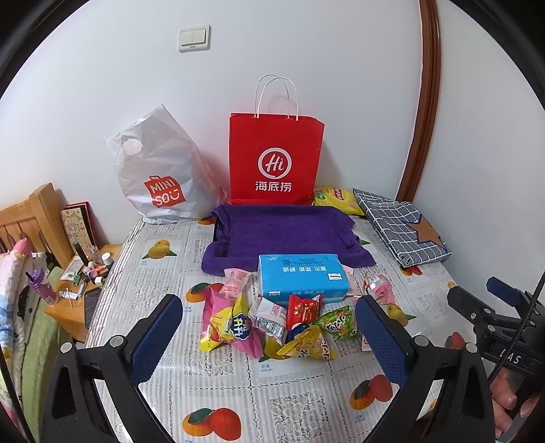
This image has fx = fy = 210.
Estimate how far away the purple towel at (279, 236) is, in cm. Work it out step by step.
True size ~ 33.8 cm
Edges: (213, 241), (352, 232)
Size in pixels = sqrt((352 - 213)**2 + (241 - 232)**2) = 139 px
Distance = focal length * true size / size in pixels = 210 * 33.8 / 139 = 51.1 cm
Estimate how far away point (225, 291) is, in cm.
36.2
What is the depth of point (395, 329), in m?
0.071
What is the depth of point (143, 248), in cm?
44.9
